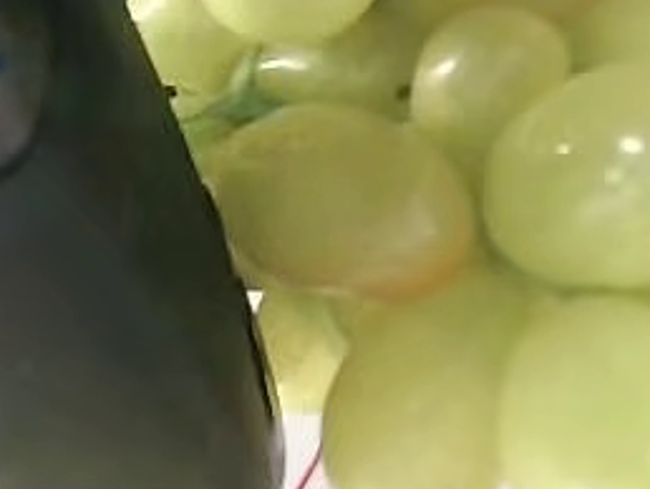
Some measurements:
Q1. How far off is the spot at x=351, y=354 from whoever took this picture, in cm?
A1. ~9.4 centimetres

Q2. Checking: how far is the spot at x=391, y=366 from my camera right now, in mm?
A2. ~90 millimetres

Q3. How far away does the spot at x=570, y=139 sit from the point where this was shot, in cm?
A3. ~8.5 centimetres

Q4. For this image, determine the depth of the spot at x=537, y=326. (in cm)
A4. ~9.0 centimetres

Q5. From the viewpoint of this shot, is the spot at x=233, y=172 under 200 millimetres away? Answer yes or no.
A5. yes

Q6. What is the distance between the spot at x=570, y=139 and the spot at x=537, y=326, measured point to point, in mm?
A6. ~21 millimetres

